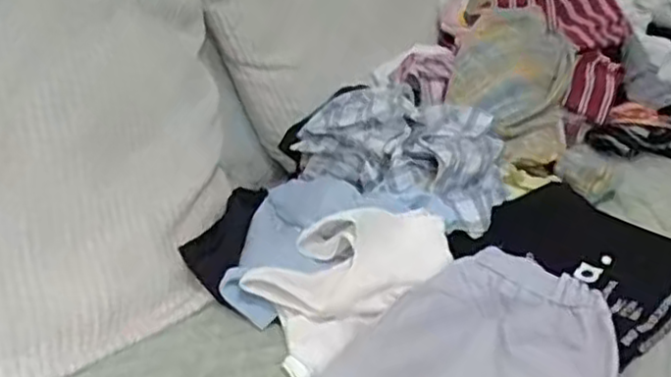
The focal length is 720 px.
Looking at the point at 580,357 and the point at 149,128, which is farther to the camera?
the point at 149,128

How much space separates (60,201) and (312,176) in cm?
37.7

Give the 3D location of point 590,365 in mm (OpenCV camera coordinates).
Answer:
(238, 165, 668)

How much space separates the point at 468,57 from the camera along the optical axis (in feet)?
3.843

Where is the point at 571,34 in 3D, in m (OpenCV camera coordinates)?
(0.441, -0.287, 1.338)

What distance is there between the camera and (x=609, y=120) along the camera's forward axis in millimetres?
1213

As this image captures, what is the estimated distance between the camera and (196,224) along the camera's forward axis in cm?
94.7

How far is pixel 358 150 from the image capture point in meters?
1.041

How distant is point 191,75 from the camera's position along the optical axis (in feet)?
3.291

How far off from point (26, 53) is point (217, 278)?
335 millimetres

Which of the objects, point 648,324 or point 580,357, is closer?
point 580,357

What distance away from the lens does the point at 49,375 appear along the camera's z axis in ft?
2.526

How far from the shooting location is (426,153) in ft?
3.235

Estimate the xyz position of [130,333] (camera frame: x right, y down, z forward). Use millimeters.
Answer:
(-236, 167, 826)

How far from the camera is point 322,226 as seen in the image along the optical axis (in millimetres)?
887

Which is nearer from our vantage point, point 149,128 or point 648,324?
point 648,324

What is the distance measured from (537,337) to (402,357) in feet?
0.447

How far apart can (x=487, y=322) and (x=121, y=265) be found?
421mm

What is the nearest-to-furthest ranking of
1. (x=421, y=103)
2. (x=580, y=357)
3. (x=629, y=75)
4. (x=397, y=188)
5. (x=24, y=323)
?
(x=580, y=357) → (x=24, y=323) → (x=397, y=188) → (x=421, y=103) → (x=629, y=75)

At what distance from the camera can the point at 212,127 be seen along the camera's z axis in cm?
103.9

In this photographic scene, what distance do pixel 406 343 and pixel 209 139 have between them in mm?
462

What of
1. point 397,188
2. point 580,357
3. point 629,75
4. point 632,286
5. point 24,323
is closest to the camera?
point 580,357

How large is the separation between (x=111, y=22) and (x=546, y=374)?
63.1 centimetres
